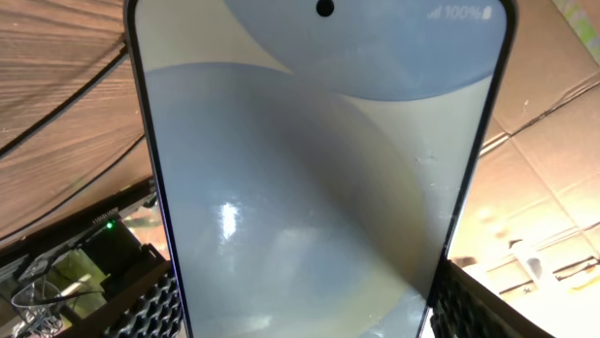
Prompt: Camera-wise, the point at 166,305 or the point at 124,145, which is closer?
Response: point at 166,305

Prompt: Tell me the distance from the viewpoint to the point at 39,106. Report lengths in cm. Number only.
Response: 19.2

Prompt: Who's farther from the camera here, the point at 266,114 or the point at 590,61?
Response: point at 590,61

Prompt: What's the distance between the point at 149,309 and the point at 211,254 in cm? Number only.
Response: 1.9

